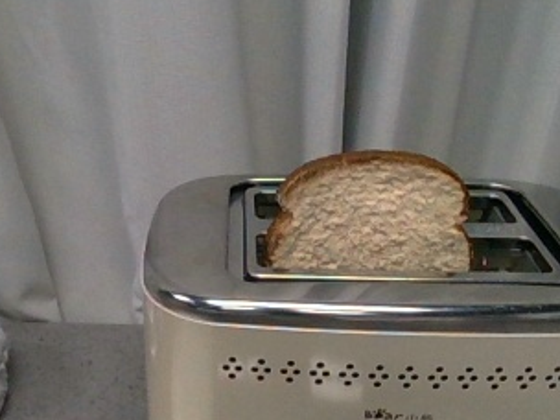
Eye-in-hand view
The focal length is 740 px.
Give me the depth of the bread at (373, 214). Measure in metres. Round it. 0.35 m
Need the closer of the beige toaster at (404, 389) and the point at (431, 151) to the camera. the beige toaster at (404, 389)
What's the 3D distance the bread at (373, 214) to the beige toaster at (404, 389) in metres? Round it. 0.08 m
